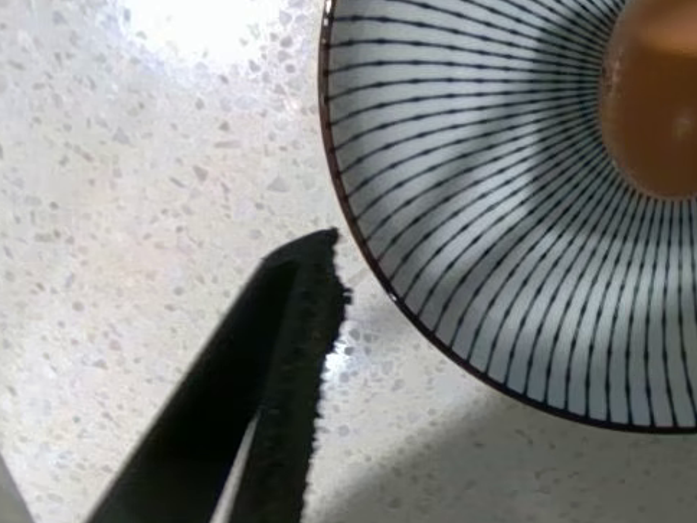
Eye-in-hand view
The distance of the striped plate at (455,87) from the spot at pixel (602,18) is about 4cm.
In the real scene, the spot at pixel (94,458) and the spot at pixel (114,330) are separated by 5cm, point to point.
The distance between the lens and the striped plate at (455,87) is 25cm.
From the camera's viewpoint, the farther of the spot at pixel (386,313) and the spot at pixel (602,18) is the spot at pixel (386,313).
